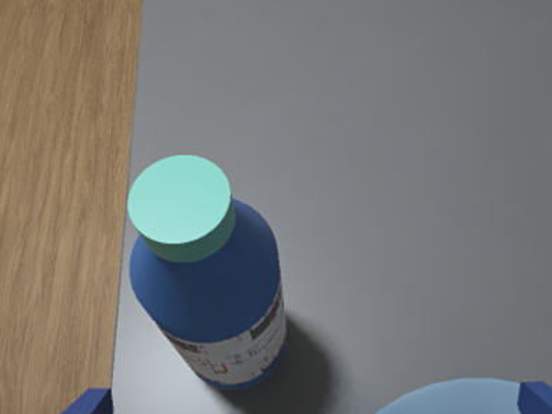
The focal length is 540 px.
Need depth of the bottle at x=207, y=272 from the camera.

0.168 meters

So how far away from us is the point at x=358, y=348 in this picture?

0.274 meters

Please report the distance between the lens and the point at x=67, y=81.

1.645 meters

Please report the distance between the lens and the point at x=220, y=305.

0.177 meters

